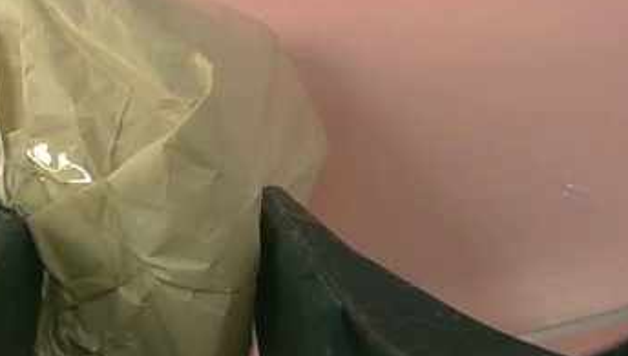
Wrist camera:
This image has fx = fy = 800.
The spot at <256, 329> closer than 9 inches to the lens? Write 1 for yes and 0 for no.
1
Of the spot at <6, 335> and the spot at <364, 252>, which one is farther from the camera?
The spot at <364, 252>
Measured from the camera, is the spot at <165, 119> farther than the spot at <347, 146>? Write 1 for yes and 0 for no.
0
Which is further off, the spot at <422, 234> or the spot at <20, 336>?
The spot at <422, 234>
